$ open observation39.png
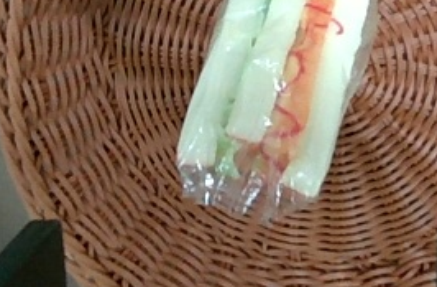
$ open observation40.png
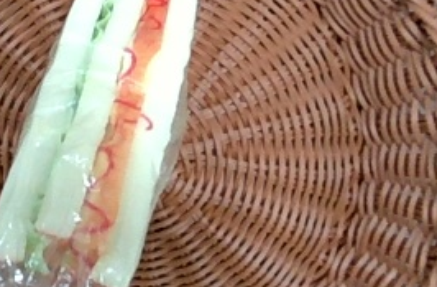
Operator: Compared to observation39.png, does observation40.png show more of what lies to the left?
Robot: no
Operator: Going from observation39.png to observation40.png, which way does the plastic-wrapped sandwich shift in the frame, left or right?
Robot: left
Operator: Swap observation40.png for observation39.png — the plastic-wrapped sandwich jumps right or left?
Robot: right
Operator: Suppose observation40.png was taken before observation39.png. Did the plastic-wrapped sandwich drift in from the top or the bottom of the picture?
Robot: the bottom
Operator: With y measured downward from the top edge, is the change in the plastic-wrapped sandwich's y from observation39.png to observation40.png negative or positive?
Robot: positive
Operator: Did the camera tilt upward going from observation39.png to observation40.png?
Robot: yes
